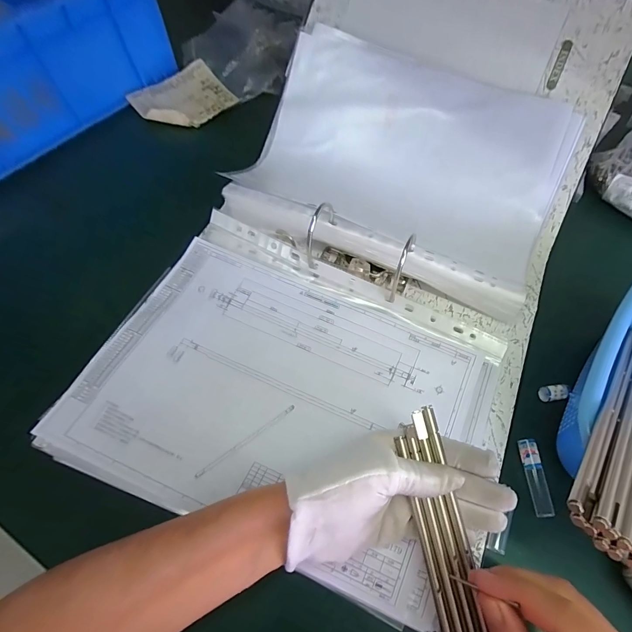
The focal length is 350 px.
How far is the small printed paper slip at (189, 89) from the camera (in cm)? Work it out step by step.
Edges: (143, 118), (219, 79)
Actual size ≈ 10.3 cm
Apparent size = √((219 - 143)² + (118 - 79)²) = 85 px
Depth = focal length × actual size / apparent size = 350 × 10.3 / 85 = 42.4 cm
